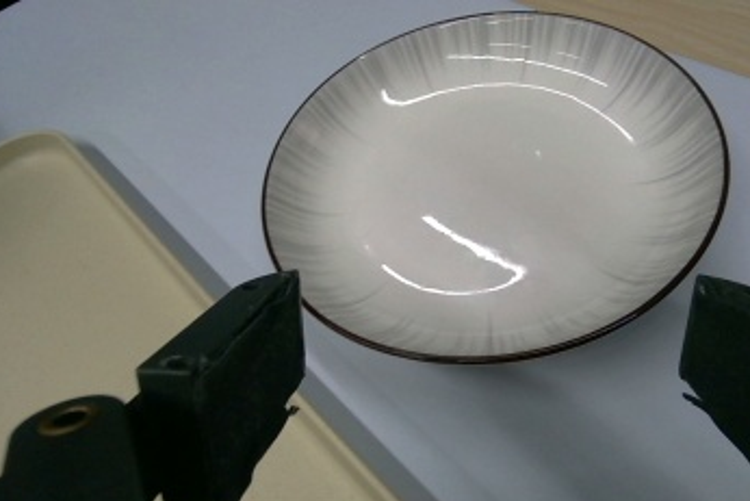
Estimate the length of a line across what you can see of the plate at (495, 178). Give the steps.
Physical size: about 17.4 cm
Opposite edges: (265, 187), (727, 187)
Size in the image = 727 - 265 = 462 px
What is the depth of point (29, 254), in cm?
24.1
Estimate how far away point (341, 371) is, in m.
0.181
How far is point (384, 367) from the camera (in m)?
0.179
